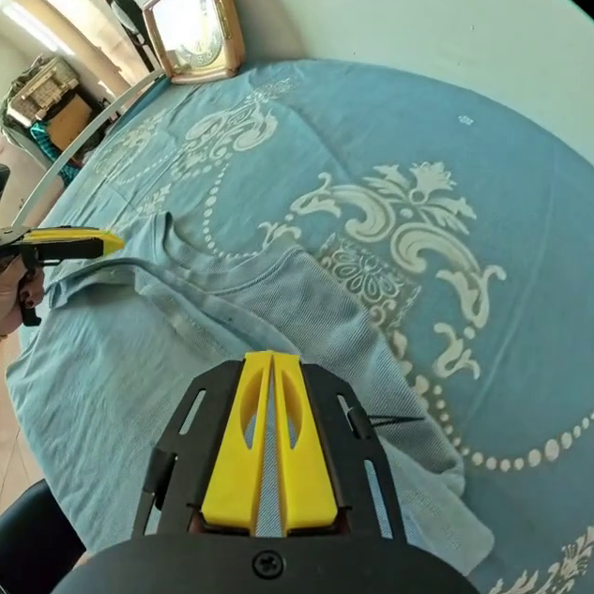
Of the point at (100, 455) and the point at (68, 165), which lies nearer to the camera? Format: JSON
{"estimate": "point at (100, 455)"}
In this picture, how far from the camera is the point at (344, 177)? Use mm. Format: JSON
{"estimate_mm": 405}
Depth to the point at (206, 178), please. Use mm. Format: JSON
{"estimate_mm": 505}
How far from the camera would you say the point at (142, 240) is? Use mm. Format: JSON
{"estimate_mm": 450}
